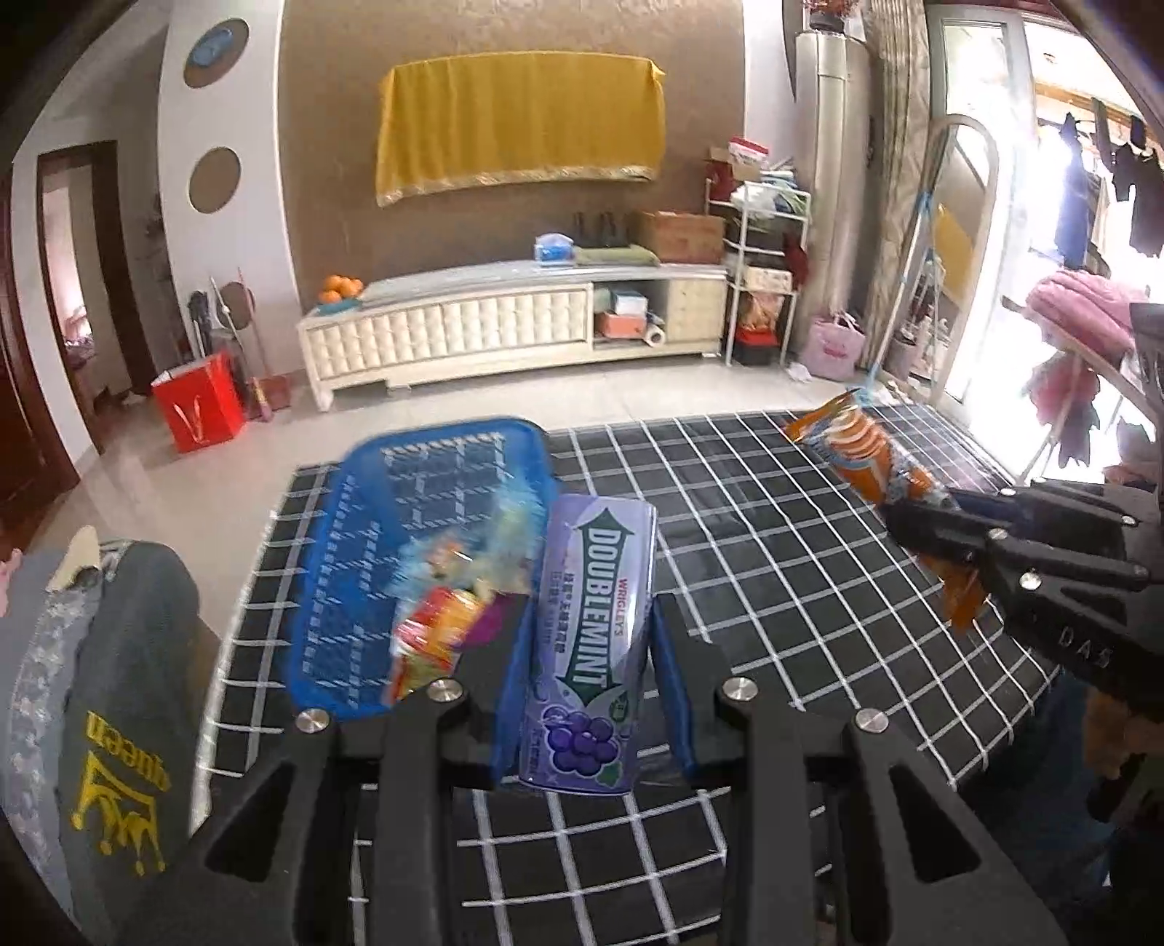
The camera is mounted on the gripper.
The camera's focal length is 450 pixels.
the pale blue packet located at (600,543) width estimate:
0.028 meters
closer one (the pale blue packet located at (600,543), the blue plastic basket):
The pale blue packet
